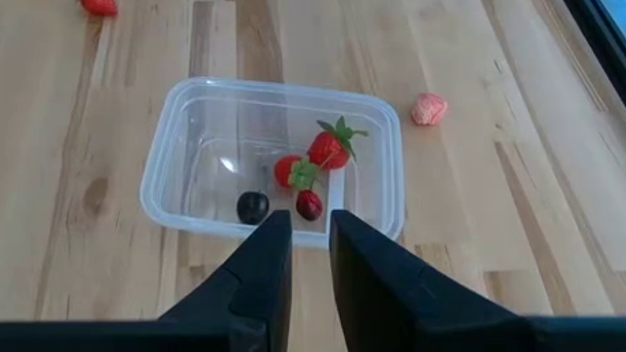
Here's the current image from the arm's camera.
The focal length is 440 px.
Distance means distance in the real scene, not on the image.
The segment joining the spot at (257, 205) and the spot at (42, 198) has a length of 16.4cm.
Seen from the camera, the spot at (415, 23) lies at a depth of 46.1cm.
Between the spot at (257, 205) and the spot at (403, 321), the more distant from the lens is the spot at (257, 205).
